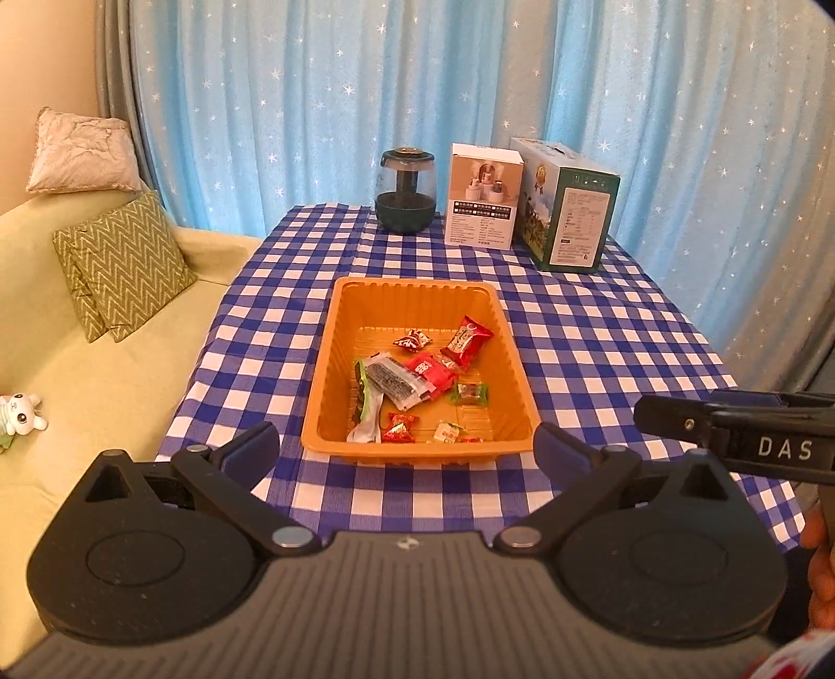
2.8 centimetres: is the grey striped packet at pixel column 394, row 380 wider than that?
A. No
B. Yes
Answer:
B
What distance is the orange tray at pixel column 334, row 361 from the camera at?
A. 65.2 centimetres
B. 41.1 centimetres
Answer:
B
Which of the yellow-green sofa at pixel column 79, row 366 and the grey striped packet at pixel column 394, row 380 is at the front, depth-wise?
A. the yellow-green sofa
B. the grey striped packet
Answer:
B
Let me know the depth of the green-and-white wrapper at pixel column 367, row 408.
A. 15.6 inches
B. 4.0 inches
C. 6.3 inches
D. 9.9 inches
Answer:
A
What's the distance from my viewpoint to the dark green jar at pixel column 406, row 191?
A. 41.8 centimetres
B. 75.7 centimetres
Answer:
B
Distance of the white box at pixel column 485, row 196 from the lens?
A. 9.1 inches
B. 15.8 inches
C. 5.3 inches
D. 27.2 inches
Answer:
D
